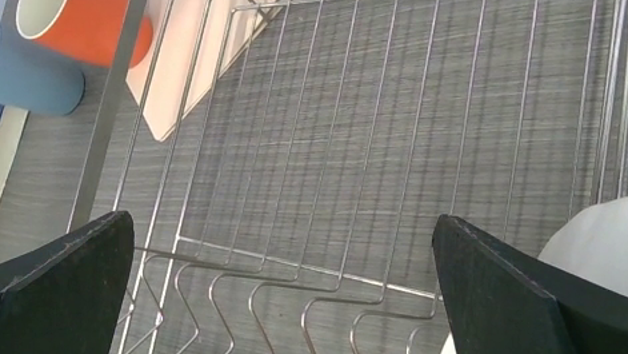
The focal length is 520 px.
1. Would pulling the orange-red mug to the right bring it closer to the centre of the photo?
yes
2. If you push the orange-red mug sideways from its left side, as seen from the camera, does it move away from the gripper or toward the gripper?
toward the gripper
